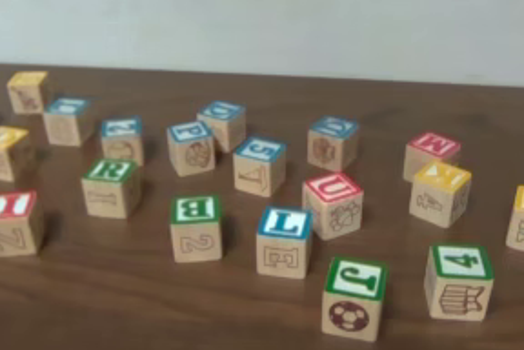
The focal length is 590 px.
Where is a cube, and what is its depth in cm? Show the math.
Location: (355, 281)
Edge pixels: (347, 336), (359, 262)
Apparent size = sqrt((359 - 347)**2 + (336 - 262)**2) = 75 px
Real size ~ 4.0 cm
Distance from the camera = focal length * real size / apparent size = 590 * 4.0 / 75 = 31.5 cm
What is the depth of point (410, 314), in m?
0.33
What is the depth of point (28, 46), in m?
0.66
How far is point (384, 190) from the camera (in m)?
0.44
